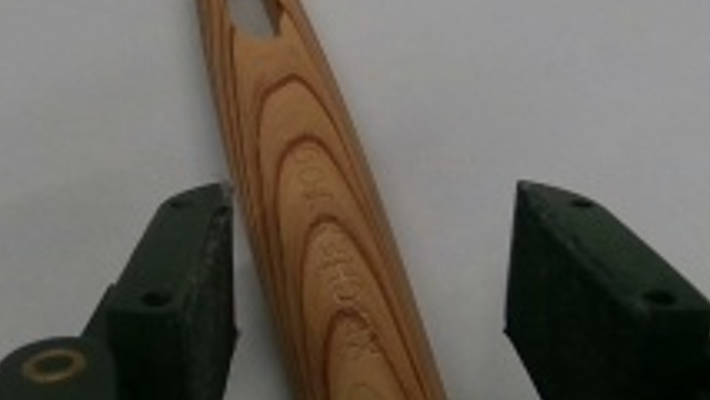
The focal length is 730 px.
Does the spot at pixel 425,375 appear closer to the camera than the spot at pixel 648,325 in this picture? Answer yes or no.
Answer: No.
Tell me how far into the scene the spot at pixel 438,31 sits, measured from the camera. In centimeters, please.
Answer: 14.8 cm or so.
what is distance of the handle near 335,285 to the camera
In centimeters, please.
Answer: Its depth is about 10.8 cm.
